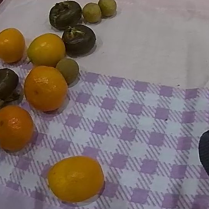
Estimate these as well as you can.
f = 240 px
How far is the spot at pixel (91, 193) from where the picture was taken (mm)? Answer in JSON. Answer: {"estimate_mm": 165}
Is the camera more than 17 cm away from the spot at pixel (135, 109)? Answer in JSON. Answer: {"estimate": true}
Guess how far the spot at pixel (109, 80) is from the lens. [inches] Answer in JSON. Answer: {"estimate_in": 9.5}
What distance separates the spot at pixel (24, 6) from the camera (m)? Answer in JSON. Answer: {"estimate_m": 0.314}
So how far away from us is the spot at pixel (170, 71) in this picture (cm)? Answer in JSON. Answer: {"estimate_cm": 24.3}
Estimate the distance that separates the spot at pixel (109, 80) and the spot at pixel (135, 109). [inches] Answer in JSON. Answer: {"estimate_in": 1.6}
